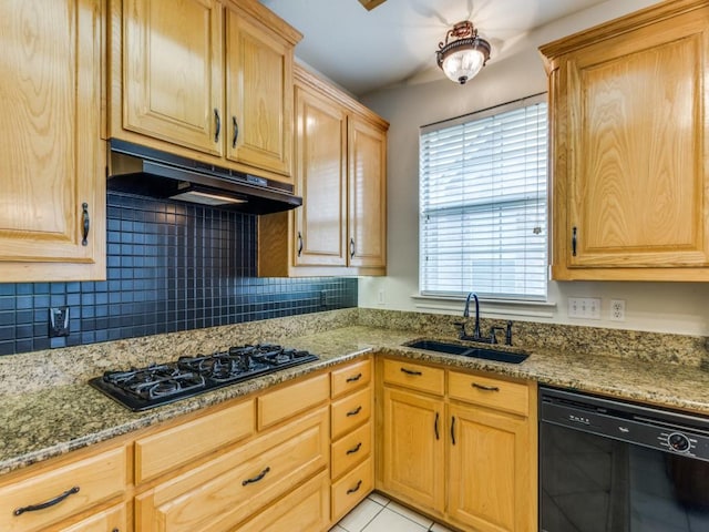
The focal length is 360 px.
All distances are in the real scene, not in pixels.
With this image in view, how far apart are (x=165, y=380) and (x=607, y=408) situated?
5.73 ft

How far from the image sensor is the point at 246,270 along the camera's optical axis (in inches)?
83.9

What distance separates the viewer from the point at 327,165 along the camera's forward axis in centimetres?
223

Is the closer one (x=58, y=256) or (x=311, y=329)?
(x=58, y=256)

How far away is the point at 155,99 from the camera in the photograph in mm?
1365

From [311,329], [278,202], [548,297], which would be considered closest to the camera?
[278,202]

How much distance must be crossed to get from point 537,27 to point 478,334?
1.90 m

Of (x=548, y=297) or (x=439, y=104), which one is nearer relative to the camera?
(x=548, y=297)

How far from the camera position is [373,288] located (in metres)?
2.87

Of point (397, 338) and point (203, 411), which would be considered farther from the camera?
point (397, 338)

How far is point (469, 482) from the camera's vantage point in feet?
5.94

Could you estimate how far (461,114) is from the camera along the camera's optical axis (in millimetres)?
2463

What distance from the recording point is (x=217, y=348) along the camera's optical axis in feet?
6.38

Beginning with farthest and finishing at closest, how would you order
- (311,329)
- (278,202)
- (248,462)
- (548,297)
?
(311,329) > (548,297) > (278,202) > (248,462)

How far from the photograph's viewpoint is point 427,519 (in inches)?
78.1

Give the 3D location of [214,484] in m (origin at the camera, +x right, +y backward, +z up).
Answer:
(-0.51, -1.30, -0.80)

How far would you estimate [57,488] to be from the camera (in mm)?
942

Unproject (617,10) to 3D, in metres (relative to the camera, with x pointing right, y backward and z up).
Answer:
(1.42, -1.93, 1.38)

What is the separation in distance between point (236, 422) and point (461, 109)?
7.67ft

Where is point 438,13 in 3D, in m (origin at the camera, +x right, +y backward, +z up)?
(0.47, -1.99, 1.41)

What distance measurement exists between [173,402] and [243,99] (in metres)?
1.33

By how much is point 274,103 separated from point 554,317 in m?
1.96

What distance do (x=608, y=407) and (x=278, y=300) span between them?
1.79 m
